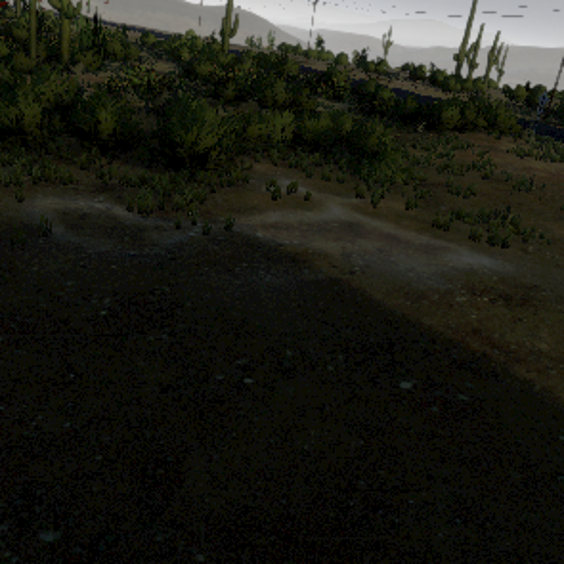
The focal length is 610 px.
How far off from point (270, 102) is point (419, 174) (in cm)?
1202

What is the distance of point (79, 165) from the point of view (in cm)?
1609

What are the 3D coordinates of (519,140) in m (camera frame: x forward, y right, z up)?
(32.04, 12.50, 7.46)

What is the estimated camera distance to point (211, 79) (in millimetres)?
39427

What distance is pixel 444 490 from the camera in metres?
5.89

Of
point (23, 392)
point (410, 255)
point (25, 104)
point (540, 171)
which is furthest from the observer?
point (540, 171)

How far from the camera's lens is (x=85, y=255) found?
1054 centimetres

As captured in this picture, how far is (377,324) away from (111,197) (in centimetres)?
760

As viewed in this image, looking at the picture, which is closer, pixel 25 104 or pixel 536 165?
pixel 25 104

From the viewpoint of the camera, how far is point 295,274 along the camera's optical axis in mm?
11013

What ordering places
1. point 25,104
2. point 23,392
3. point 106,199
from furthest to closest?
point 25,104 > point 106,199 > point 23,392

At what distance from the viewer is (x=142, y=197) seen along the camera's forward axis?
13.2m

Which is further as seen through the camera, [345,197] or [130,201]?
[345,197]

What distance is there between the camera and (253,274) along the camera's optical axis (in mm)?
10740

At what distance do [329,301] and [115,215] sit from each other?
549cm

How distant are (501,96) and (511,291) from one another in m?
74.0

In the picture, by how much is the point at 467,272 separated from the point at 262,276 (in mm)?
4365

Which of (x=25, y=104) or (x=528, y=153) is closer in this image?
(x=25, y=104)

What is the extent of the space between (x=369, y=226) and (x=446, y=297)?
4387 mm

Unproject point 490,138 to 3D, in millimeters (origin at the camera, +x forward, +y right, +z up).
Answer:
(31329, 10735, 7387)

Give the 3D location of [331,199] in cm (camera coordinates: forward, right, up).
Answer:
(1690, 138, 228)

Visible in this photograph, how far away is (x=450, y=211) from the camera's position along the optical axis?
16518 mm

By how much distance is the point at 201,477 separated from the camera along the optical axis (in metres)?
5.60
